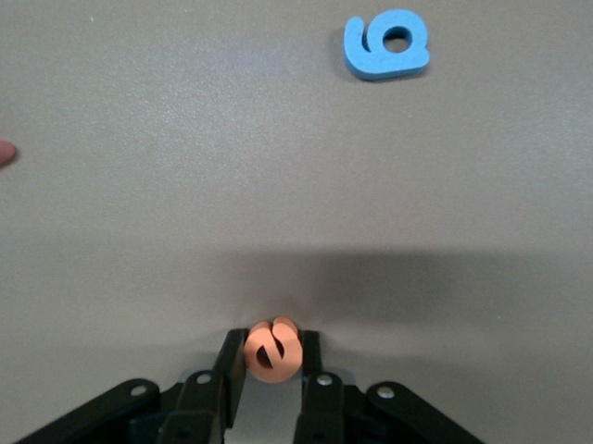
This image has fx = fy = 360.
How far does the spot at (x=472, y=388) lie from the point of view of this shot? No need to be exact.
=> The spot at (x=472, y=388) sits about 16 centimeters away.
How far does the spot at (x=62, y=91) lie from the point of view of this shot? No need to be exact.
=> The spot at (x=62, y=91) sits about 15 centimeters away.
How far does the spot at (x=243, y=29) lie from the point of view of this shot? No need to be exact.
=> The spot at (x=243, y=29) sits about 15 centimeters away.
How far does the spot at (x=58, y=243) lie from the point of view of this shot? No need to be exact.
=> The spot at (x=58, y=243) sits about 16 centimeters away.
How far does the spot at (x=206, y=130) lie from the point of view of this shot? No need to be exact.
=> The spot at (x=206, y=130) sits about 15 centimeters away.
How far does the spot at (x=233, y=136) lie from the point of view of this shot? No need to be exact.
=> The spot at (x=233, y=136) sits about 15 centimeters away.
